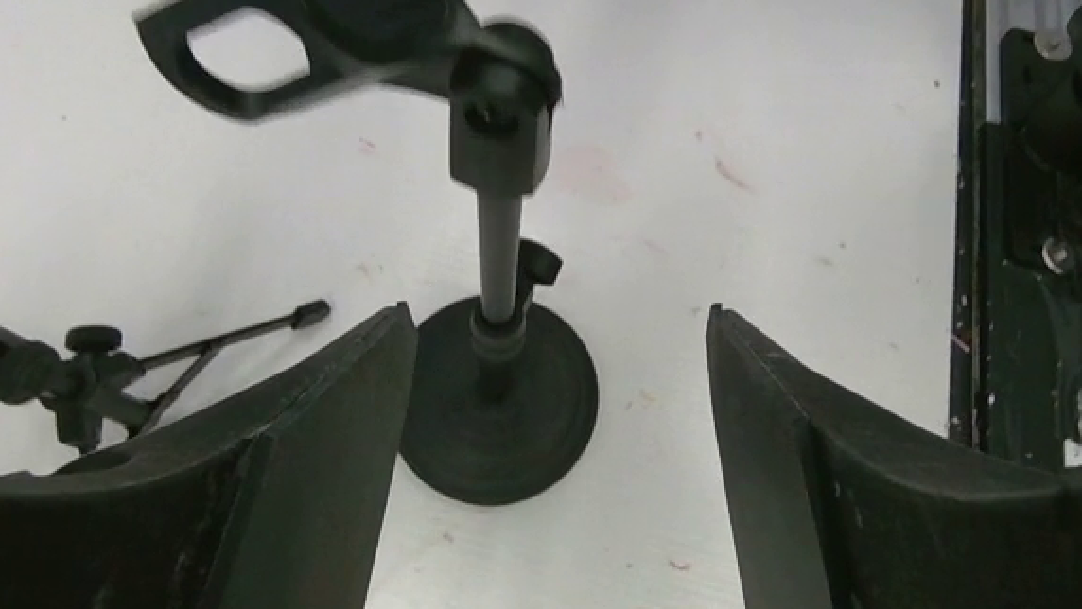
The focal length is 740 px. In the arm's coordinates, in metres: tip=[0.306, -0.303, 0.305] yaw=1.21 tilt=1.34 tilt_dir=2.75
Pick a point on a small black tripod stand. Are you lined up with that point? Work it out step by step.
Small black tripod stand: pixel (99, 364)
Going straight down, the gripper lands at: (527, 496)
Offset right in the image ~ -0.190 m
Offset up in the image ~ 0.043 m
Image right, in the arm's axes = (cos(yaw), sin(yaw)) = (cos(1.21), sin(1.21)) = (0.353, 0.936)
Image up, in the arm's axes = (-sin(yaw), cos(yaw)) = (-0.936, 0.353)
Move = offset right * image right + offset up * image up = -0.190 * (0.353, 0.936) + 0.043 * (-0.936, 0.353) = (-0.107, -0.163) m
New position = tip + move = (0.306, -0.303) + (-0.107, -0.163) = (0.199, -0.466) m
Length of the move = sqrt((-0.107)**2 + (-0.163)**2) = 0.195 m
Lined up (within 0.02 m)? 0.195 >= 0.02, so no
